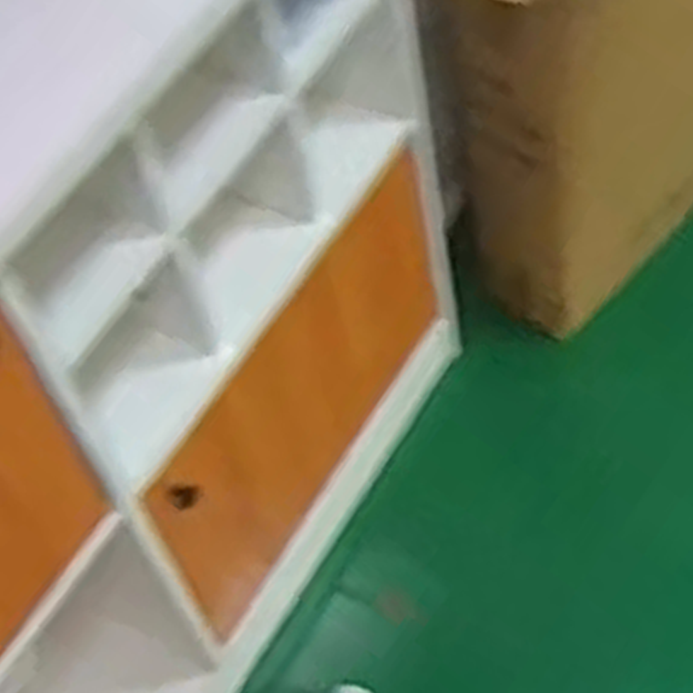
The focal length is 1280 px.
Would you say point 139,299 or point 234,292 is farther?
point 234,292

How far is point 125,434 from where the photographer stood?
4.331 ft

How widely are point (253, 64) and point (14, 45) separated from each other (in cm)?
30.1

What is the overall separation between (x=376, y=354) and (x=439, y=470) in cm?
25.2

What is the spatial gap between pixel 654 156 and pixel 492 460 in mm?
516

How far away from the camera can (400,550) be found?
1.906m

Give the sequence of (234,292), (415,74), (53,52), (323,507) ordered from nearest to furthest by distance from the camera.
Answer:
(53,52) < (234,292) < (415,74) < (323,507)

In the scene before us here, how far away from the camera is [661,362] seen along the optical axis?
2035mm

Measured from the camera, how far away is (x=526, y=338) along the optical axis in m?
2.021

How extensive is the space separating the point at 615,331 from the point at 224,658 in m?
0.846

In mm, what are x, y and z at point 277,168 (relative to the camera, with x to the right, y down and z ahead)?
(-72, -189, 1361)

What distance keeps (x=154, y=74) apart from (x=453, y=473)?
98.2 centimetres

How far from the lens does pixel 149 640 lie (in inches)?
61.96

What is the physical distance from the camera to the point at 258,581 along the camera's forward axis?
1695 millimetres

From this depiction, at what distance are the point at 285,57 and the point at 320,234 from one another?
0.756 feet

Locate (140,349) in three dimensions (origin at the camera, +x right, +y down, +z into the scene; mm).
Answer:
(-204, 2, 1295)

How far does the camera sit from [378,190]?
5.297 feet

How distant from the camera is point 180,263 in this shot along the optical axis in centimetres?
129.0

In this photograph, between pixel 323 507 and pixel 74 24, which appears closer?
pixel 74 24

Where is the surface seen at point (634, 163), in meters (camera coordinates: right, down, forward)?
(0.414, -0.264, 1.811)

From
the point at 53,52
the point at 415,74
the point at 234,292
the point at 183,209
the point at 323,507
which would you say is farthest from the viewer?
the point at 323,507

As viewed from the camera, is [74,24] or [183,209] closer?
[74,24]

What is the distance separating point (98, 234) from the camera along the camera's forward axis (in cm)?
118.7
